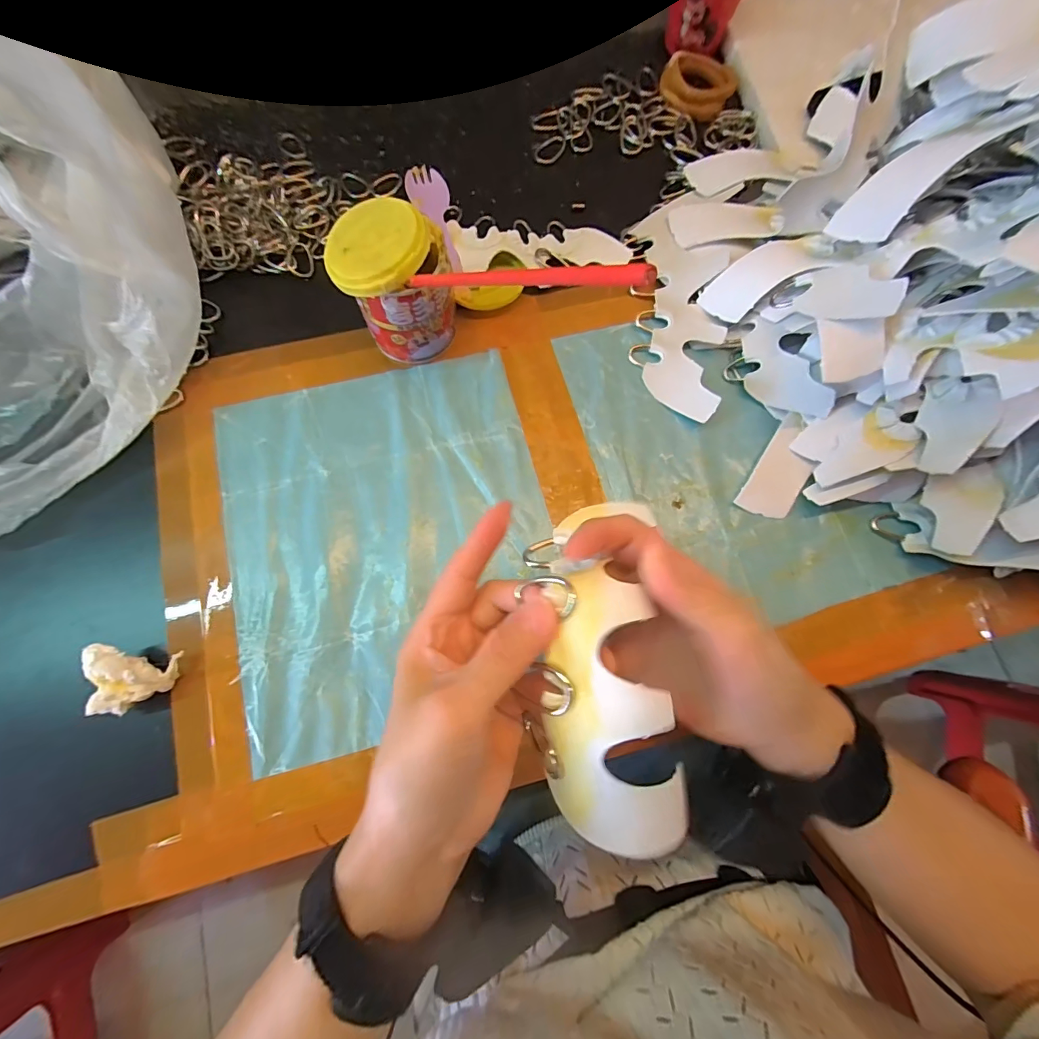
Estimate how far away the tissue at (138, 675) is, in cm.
25.9
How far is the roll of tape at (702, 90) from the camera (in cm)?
40.2
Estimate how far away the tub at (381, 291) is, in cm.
29.5
